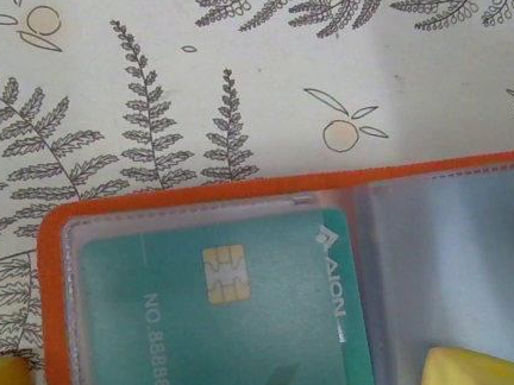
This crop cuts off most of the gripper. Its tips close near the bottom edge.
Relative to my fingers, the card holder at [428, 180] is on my right.
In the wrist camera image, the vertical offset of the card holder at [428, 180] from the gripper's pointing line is 0.03 meters up.
